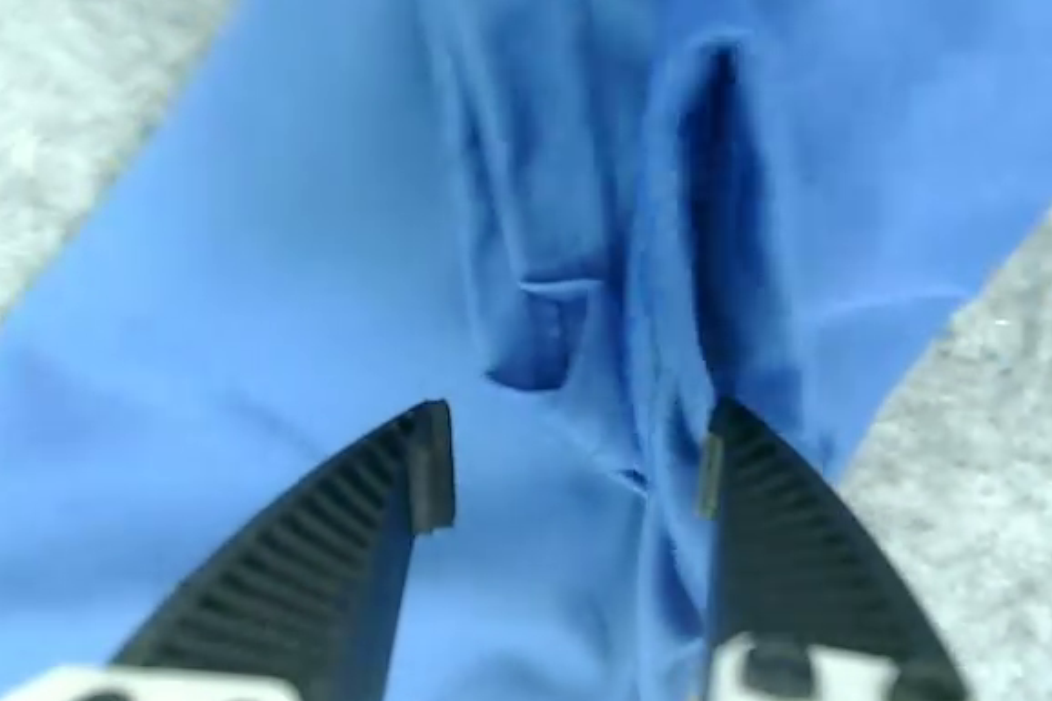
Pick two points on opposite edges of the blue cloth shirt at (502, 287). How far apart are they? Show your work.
Actual size ≈ 16.8 cm
Endpoints: (33, 287), (978, 287)
Apparent size = 978 - 33 = 945 px
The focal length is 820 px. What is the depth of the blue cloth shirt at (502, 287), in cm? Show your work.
Depth = focal length × actual size / apparent size = 820 × 16.8 / 945 = 14.6 cm
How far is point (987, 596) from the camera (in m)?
0.17
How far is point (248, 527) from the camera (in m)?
0.10
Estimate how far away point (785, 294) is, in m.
0.13
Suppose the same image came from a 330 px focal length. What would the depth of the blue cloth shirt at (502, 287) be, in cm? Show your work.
Depth = focal length × actual size / apparent size = 330 × 16.8 / 945 = 5.9 cm
